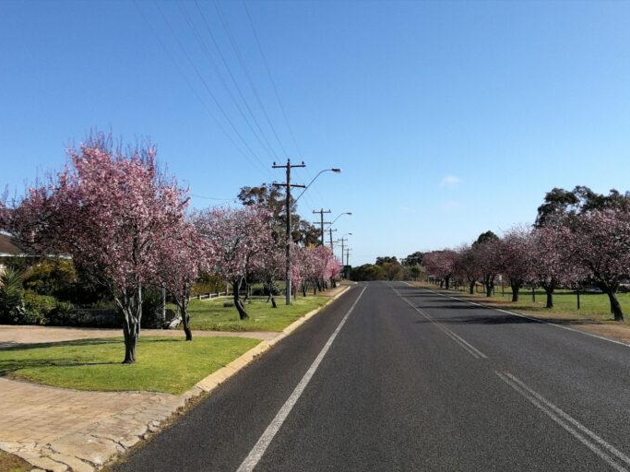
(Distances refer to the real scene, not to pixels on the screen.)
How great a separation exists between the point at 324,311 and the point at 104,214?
23.9 metres

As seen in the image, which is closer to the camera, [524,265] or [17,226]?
[17,226]

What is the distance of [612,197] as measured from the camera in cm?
7194

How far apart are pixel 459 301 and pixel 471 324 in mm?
20647

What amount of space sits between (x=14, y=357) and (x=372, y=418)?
905 cm

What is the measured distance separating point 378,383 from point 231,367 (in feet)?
11.2

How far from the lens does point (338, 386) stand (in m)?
9.49

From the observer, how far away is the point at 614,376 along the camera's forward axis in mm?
10392

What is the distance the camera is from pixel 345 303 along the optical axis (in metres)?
40.2

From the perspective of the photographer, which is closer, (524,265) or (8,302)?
(8,302)

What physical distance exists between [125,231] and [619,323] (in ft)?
72.0

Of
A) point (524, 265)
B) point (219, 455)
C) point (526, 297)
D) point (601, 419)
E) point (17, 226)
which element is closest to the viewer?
point (219, 455)

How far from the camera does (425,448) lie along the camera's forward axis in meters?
5.98

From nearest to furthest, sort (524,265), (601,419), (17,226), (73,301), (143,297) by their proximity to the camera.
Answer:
(601,419) → (17,226) → (143,297) → (73,301) → (524,265)

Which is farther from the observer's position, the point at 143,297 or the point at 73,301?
the point at 73,301

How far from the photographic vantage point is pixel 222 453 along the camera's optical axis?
5.87m

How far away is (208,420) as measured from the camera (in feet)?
24.0

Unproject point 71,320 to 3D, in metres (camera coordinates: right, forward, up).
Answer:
(-9.93, 21.51, -3.44)

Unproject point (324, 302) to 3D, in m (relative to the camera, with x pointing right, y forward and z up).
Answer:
(0.68, 39.96, -5.02)

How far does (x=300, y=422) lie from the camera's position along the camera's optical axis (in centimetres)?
712

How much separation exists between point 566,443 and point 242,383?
19.0ft

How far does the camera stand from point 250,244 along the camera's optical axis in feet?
78.4

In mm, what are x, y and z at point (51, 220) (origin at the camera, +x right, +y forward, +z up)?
(-4978, 9941, 287)
